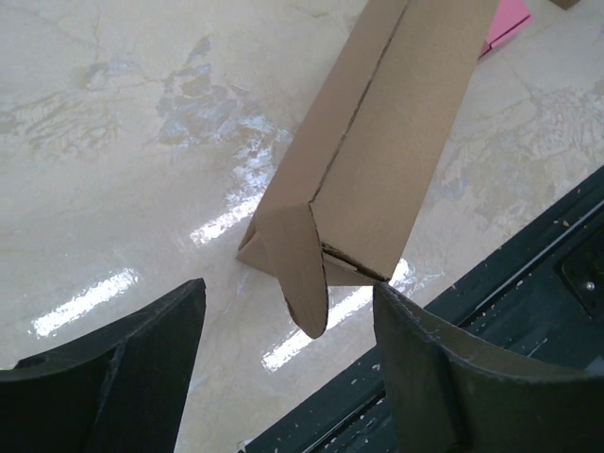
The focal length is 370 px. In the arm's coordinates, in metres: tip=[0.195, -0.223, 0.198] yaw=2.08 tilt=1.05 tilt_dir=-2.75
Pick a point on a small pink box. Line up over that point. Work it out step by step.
Small pink box: at (512, 16)
Spot straight below the gripper: (287, 290)
Gap right in the picture ≈ 0.278 m
Gap up in the picture ≈ 0.312 m
Picture right, in the arm's axes = (cos(yaw), sin(yaw)) = (cos(2.08), sin(2.08)) = (-0.487, 0.873)
Picture up, in the arm's axes = (-sin(yaw), cos(yaw)) = (-0.873, -0.487)
Move = gap right × picture right + gap up × picture up = 0.278 × (-0.487, 0.873) + 0.312 × (-0.873, -0.487) = (-0.408, 0.091) m
Goal = tip + move = (0.195, -0.223) + (-0.408, 0.091) = (-0.213, -0.132) m
Length of the move = √((-0.408)² + 0.091²) = 0.418 m
Lined up to begin with (within 0.02 m)? 0.418 ≥ 0.02, so no
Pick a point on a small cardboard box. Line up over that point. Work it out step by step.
Small cardboard box: at (332, 224)
Spot straight below the gripper: (287, 290)
Gap right in the picture ≈ 0.019 m
Gap up in the picture ≈ 0.027 m
Picture right, in the arm's axes = (cos(yaw), sin(yaw)) = (cos(2.08), sin(2.08)) = (-0.487, 0.873)
Picture up, in the arm's axes = (-sin(yaw), cos(yaw)) = (-0.873, -0.487)
Move = gap right × picture right + gap up × picture up = 0.019 × (-0.487, 0.873) + 0.027 × (-0.873, -0.487) = (-0.033, 0.003) m
Goal = tip + move = (0.195, -0.223) + (-0.033, 0.003) = (0.162, -0.220) m
Length of the move = √((-0.033)² + 0.003²) = 0.033 m
Lined up to begin with (within 0.02 m)? 0.033 ≥ 0.02, so no
